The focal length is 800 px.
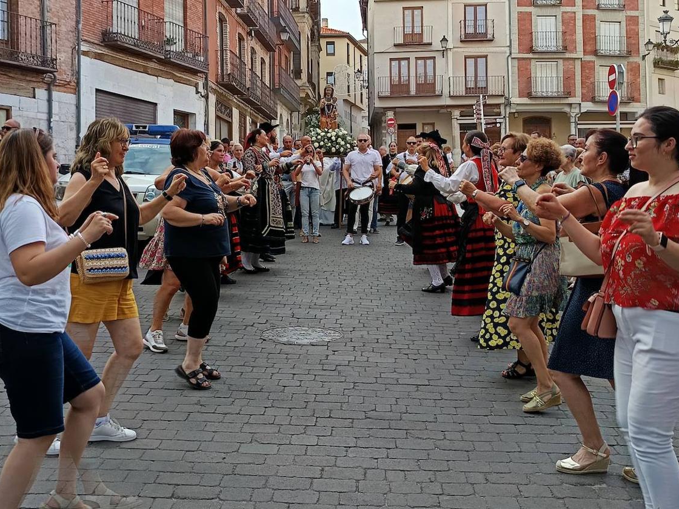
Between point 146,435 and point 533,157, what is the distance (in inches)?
118

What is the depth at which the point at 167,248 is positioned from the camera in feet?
19.3

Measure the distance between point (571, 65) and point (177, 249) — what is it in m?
49.3

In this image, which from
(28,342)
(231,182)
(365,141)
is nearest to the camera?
(28,342)

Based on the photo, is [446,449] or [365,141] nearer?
[446,449]

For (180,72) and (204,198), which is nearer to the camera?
(204,198)

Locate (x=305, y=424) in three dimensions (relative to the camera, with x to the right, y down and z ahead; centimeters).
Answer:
(-21, 107, 503)

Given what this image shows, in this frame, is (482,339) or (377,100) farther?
(377,100)

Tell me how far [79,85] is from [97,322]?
19028mm

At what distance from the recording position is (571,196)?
4.07 meters

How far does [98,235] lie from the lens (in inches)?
130

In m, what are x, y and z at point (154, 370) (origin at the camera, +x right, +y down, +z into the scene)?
(-1.47, 0.92, 6.35)

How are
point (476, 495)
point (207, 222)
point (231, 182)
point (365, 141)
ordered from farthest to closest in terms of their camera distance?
point (365, 141) > point (231, 182) > point (207, 222) > point (476, 495)

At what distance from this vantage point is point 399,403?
5.53 meters

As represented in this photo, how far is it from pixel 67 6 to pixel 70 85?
2.14m

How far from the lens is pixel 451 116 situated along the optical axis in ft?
171

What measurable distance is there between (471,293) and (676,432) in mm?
2908

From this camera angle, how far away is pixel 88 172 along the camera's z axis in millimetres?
4674

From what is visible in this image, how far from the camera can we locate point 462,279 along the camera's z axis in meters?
7.67

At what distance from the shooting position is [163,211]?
565cm

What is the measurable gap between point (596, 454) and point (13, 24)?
1957cm

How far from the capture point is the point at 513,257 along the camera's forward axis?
5593 millimetres

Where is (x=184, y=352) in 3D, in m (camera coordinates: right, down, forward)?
(-1.35, 0.86, 7.01)
